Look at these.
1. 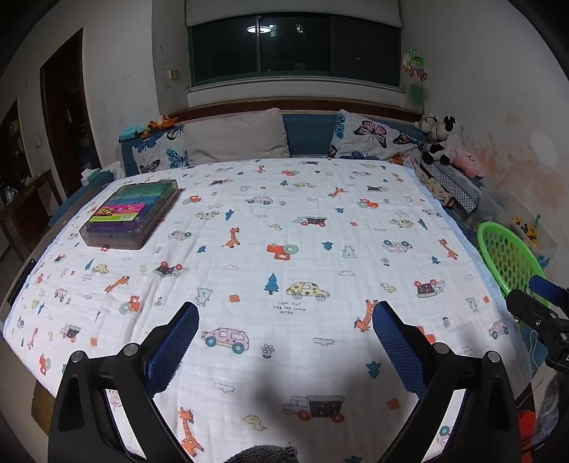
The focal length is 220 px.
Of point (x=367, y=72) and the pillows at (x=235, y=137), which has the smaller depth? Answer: The pillows at (x=235, y=137), it seems.
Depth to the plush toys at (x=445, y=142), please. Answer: Estimated at 38.7 inches.
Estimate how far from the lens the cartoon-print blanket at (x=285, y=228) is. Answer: Around 14.2 inches.
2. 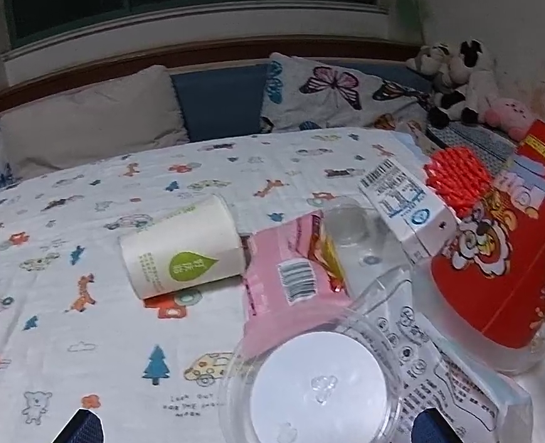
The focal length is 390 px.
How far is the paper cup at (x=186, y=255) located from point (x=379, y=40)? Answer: The distance is about 74.0 inches.
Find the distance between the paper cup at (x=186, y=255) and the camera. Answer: Somewhere near 10.4 inches.
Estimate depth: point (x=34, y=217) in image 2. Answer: Estimated at 17.4 inches.
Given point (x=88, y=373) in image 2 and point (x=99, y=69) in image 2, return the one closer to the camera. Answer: Looks like point (x=88, y=373) in image 2.
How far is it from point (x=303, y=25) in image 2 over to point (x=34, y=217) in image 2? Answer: My estimate is 72.8 inches.
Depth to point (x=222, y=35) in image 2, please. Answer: It's about 72.1 inches away.
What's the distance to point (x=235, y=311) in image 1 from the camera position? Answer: Around 9.6 inches.
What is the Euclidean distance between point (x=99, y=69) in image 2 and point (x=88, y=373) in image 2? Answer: Best guess: 59.7 inches.
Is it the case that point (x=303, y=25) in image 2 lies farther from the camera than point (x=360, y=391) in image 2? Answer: yes
